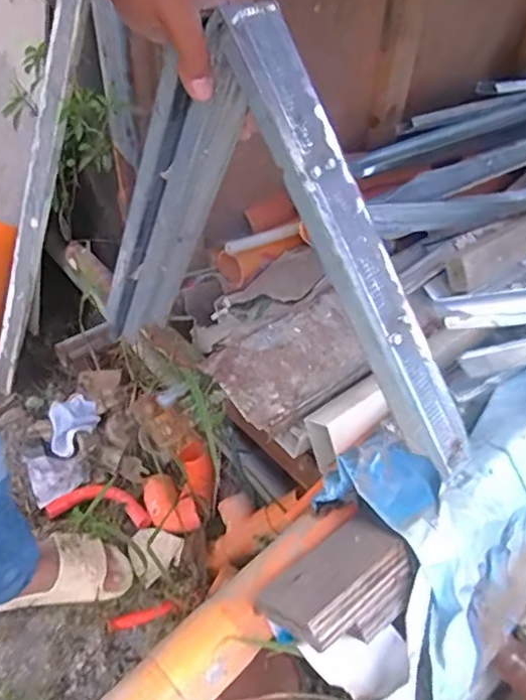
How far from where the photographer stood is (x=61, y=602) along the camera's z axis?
100.8 centimetres

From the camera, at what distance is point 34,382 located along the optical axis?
1366 mm

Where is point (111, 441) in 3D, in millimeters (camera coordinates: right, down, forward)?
(-310, 187, 1210)

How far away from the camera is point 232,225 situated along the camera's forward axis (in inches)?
53.81

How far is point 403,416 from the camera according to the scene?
0.455 m

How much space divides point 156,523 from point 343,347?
1.616 feet

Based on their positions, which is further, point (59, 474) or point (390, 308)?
point (59, 474)

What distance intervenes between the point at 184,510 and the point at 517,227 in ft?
2.703

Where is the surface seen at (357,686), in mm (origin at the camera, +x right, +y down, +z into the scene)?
(110, 395, 700)

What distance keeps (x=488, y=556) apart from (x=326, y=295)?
461 mm

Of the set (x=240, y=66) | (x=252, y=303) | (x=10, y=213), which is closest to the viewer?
(x=240, y=66)

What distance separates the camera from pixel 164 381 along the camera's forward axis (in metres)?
1.183

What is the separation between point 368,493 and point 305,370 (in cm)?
23.9

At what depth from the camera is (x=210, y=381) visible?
87.5cm

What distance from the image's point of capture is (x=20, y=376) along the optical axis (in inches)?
53.55

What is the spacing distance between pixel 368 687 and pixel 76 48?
1.018 meters

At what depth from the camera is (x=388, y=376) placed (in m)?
0.449

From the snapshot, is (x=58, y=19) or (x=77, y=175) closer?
(x=58, y=19)

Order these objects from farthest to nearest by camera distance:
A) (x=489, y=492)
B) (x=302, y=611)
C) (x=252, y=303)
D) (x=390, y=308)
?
(x=252, y=303)
(x=489, y=492)
(x=302, y=611)
(x=390, y=308)

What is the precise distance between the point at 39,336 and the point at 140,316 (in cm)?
84.1

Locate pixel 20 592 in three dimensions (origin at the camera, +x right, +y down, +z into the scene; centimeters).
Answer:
(-40.2, 40.2, 98.1)

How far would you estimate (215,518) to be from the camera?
3.613ft

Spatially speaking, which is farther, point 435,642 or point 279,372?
point 279,372
